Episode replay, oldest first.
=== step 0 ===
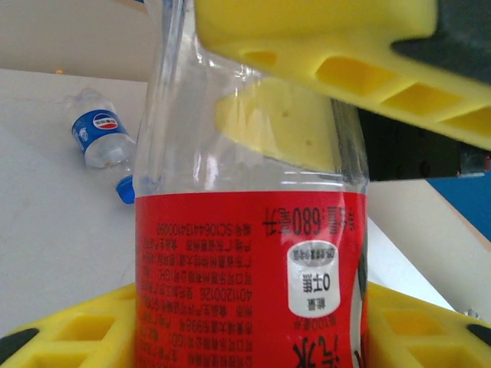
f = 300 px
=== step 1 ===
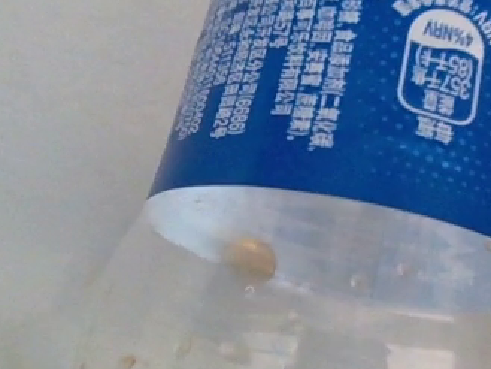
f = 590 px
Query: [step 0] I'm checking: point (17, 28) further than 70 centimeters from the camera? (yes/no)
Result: No.
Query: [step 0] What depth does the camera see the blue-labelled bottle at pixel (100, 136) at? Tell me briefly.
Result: It's 33.5 centimeters away.
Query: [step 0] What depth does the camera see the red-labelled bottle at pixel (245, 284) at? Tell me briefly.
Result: Looks like 5.4 centimeters.
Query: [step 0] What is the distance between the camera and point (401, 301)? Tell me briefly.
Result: It's roughly 7.4 centimeters from the lens.
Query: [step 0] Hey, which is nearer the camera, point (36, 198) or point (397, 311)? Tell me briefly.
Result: Point (397, 311) is in front.
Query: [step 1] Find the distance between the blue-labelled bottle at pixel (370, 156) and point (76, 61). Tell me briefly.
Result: Looks like 10.7 centimeters.
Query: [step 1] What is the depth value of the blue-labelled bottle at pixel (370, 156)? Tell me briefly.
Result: Approximately 7.1 centimeters.
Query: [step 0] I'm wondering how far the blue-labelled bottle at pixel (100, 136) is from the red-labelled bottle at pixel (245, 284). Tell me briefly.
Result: approx 33.3 centimeters
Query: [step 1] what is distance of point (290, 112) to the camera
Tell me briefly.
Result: Estimated at 7.6 centimeters.
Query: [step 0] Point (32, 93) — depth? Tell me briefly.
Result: That's 39.6 centimeters.
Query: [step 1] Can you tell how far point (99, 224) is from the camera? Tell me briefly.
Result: It's about 14.7 centimeters away.
